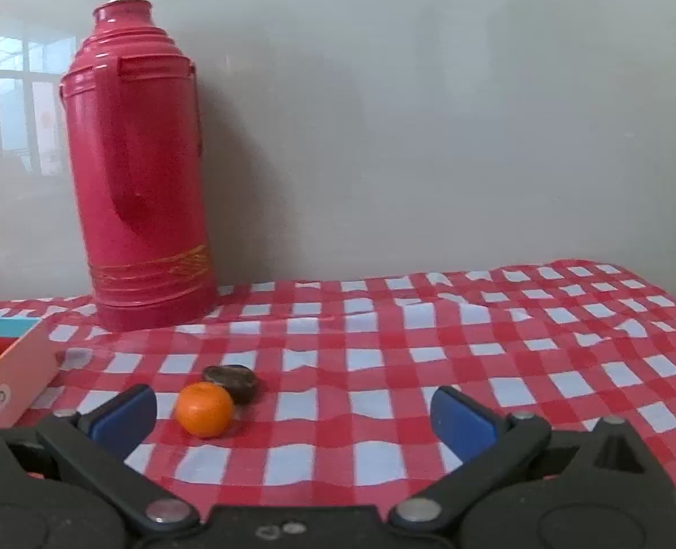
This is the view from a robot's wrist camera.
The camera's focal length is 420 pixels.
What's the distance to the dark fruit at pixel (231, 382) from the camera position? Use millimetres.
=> It's roughly 294 millimetres from the lens.
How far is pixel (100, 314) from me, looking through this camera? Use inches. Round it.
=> Close to 17 inches.
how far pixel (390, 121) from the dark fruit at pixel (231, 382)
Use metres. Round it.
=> Roughly 0.38 metres in a straight line.
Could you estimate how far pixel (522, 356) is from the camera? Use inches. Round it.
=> About 14 inches.
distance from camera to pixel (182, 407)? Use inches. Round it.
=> The depth is 10 inches.
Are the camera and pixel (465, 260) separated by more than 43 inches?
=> No
